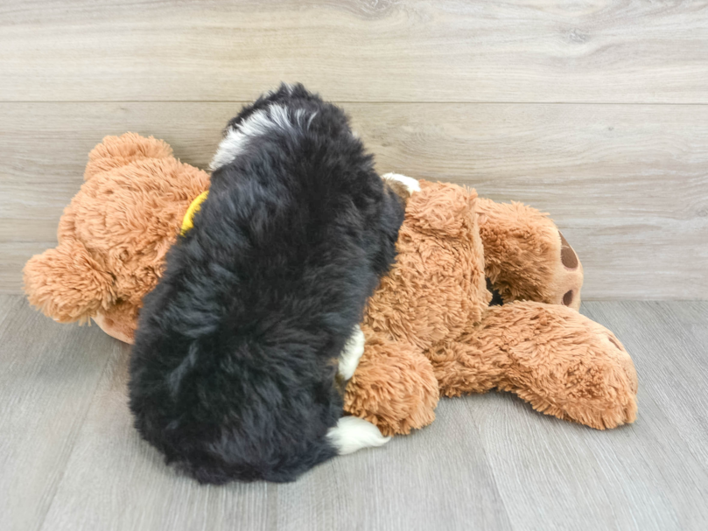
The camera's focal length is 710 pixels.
> Is it the case that the brown teddy bear is closer to the camera than the black and white puppy at (266, 301)? Answer in JSON.
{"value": false}
> Quick one: depth of the surface at (311, 23) (cm)? Round it. Answer in JSON.
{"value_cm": 66}
> Please determine how far apart the brown teddy bear at (404, 308) and the black and white puppy at (266, 301) are. (in cm) Round it. Answer in JSON.
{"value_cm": 15}
> Could you estimate how far the surface at (636, 194) is from the camera (cm)? Round it. Answer in JSON.
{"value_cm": 73}
> Not the pixel distance, the real one: how far is the surface at (636, 194) from the surface at (210, 94) (cm)? Round it. Answer in JSON.
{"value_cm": 45}
> What depth does the camera see the surface at (519, 80) at (cm)? Round it. Answer in JSON.
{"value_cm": 68}
